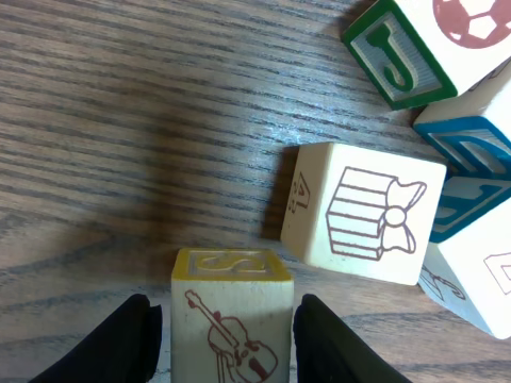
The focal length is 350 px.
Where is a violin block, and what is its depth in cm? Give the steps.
Location: (231, 282)
Opposite edges: (171, 315), (292, 315)
Apparent span = 292 - 171 = 121 px
True span: about 2.9 cm
Depth = focal length * true span / apparent span = 350 * 2.9 / 121 = 8.4 cm
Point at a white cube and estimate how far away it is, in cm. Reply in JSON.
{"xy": [489, 128], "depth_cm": 8.2}
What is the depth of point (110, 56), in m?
0.106
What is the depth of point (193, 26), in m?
0.106
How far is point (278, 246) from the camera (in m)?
0.113
